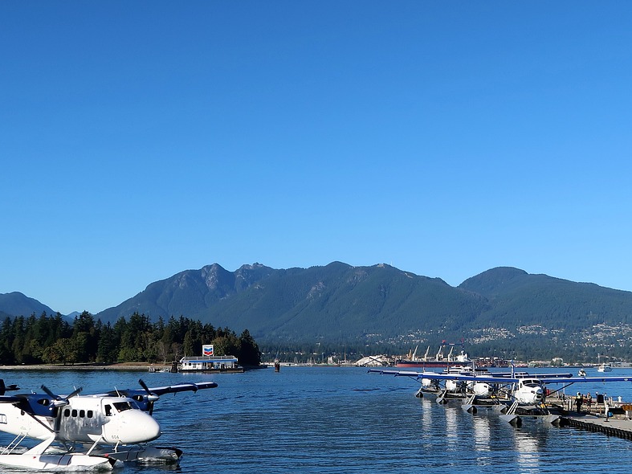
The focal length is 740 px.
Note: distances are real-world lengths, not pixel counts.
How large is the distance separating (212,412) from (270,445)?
2869 cm

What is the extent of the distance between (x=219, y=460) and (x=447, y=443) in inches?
663

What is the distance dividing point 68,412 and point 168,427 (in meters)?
25.1

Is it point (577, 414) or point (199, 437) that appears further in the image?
point (577, 414)

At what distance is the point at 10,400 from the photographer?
1311 inches

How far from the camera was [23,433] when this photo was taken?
36.0 meters

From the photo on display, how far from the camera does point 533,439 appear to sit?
168ft

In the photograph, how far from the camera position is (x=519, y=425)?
60876 mm

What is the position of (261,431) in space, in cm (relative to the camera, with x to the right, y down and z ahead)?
(-401, 1432, 5351)

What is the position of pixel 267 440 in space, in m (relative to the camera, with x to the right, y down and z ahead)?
(-3.16, 13.34, 47.70)

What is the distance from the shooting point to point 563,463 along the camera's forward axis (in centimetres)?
3916

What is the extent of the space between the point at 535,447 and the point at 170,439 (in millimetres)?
23163

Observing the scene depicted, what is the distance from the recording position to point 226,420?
6306 cm

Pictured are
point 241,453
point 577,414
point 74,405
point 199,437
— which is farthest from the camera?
point 577,414

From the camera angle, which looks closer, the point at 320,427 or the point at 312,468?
the point at 312,468

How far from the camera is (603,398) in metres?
73.6

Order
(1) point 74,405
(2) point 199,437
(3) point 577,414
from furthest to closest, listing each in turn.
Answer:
(3) point 577,414
(2) point 199,437
(1) point 74,405

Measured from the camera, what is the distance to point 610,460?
39.9 meters

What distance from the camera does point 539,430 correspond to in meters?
57.5

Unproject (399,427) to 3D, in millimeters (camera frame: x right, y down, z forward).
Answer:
(6720, 15419, 59819)

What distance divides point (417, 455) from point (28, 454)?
20917 millimetres

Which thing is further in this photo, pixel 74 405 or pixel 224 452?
pixel 224 452

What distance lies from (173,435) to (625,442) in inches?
1182
